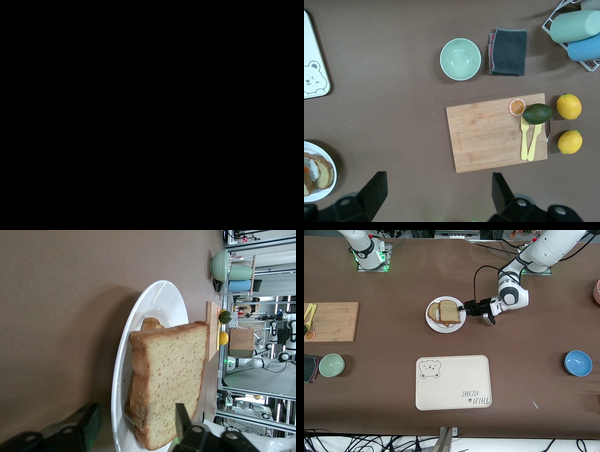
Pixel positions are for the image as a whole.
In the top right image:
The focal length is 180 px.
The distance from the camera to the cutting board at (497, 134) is 61cm.
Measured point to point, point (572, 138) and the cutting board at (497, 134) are 24cm apart.
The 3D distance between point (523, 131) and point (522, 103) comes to 9cm.
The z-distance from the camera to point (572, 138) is 58cm.
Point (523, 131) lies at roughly 60cm from the camera.
